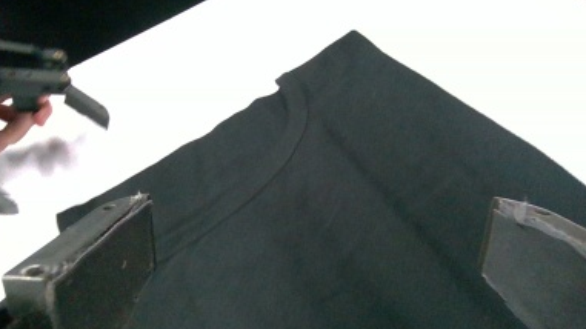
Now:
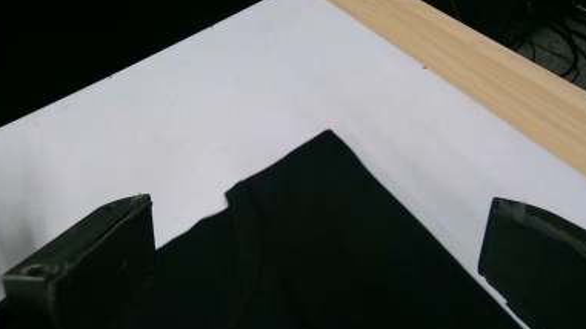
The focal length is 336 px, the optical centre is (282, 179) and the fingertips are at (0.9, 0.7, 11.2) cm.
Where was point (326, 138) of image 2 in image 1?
[353, 38]
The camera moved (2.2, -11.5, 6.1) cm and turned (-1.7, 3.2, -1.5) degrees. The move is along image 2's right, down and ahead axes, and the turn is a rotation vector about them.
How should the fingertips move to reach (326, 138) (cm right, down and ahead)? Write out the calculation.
In image 1: (353, 38)
Lens distortion: small
Without the rotation = (353, 38) rotated by (1.7, -3.2, 1.5) degrees = (338, 29)
Shift in y = 29 - 138 = -109 px
Pixels from centre = 29 - 179 = -150 px
Depth = (focal length * move down - pixels from centre * move ahead) / shift = (336 * (-11.5) - (-150) * 6.1) / (-109) = (-3864 - (-915)) / (-109) = -2949 / (-109) = 27.1 cm
Right of the camera = (x - centre x) * depth / focal length = (326 - 282) * 27.1 / 336 = 3.5 cm
Down from the camera = (y - centre y) * depth / focal length = (138 - 179) * 27.1 / 336 = -3.3 cm
Offset = (right, down, depth) - fingertips = (3.5, -3.3, 27.1) - (0.9, 0.7, 11.2) = (2.6, -4.0, 15.9) cm
Between the fingers? no
